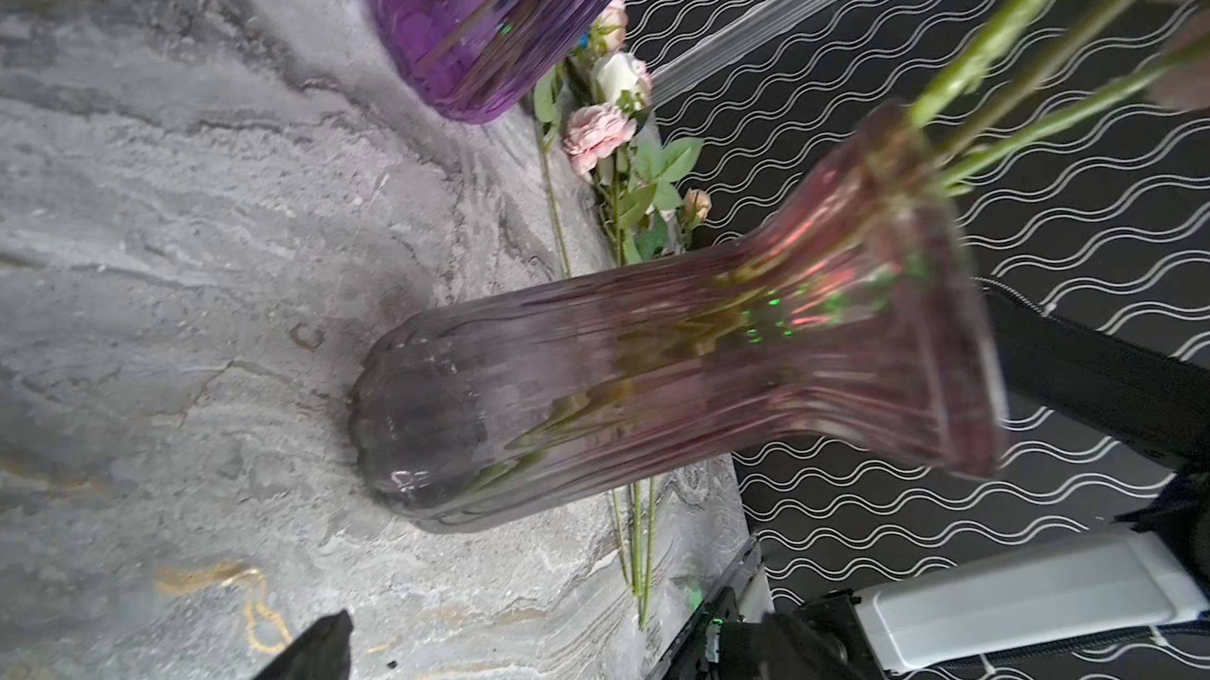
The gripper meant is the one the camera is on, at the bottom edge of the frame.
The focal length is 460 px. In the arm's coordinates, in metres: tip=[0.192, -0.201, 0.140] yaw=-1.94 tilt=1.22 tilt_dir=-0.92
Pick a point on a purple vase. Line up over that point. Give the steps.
Purple vase: at (548, 393)
Where the gripper would land: (262, 630)
Error right in the image ~ 0.028 m
Error up in the image ~ 0.069 m
Image right, in the arm's axes = (cos(yaw), sin(yaw)) = (cos(-1.94), sin(-1.94)) = (-0.361, -0.933)
Image up, in the arm's axes = (-sin(yaw), cos(yaw)) = (0.933, -0.361)
Move = error right * image right + error up * image up = 0.028 * (-0.361, -0.933) + 0.069 * (0.933, -0.361) = (0.054, -0.051) m
Goal = tip + move = (0.192, -0.201) + (0.054, -0.051) = (0.246, -0.252) m
Distance to move = sqrt(0.054**2 + (-0.051)**2) = 0.074 m
Lined up to begin with (within 0.02 m)? 0.074 >= 0.02, so no
